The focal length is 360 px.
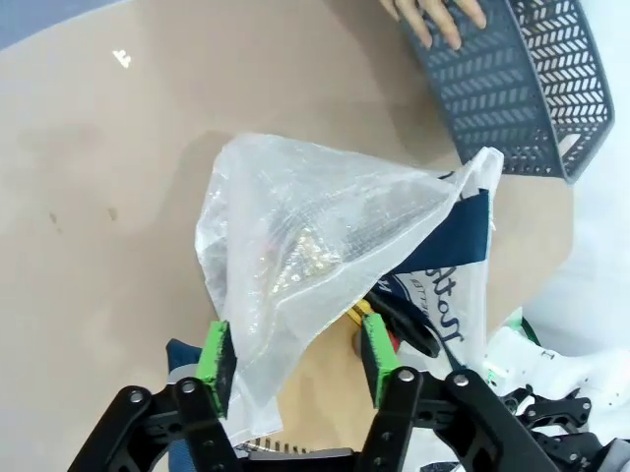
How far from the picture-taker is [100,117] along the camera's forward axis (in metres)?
0.258

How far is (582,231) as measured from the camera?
0.956 meters

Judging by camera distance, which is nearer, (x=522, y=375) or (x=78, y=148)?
(x=78, y=148)

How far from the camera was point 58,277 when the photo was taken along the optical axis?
26.5 cm

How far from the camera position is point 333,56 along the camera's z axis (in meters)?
0.337

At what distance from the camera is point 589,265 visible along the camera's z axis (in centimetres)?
101.0

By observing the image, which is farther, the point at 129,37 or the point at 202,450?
the point at 129,37

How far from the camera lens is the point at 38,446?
26.5cm

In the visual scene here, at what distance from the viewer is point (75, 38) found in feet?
0.749

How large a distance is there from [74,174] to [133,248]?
0.284ft

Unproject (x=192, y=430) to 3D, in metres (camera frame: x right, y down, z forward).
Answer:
(-0.032, 0.049, 0.079)

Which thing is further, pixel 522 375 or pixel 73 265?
pixel 522 375

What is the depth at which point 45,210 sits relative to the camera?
250mm

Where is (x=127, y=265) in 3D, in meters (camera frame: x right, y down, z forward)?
(-0.170, 0.023, 0.293)

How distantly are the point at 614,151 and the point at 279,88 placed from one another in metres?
0.945

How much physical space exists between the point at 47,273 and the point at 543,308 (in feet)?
5.532

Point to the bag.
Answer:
(315, 225)

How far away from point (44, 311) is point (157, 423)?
0.879 ft
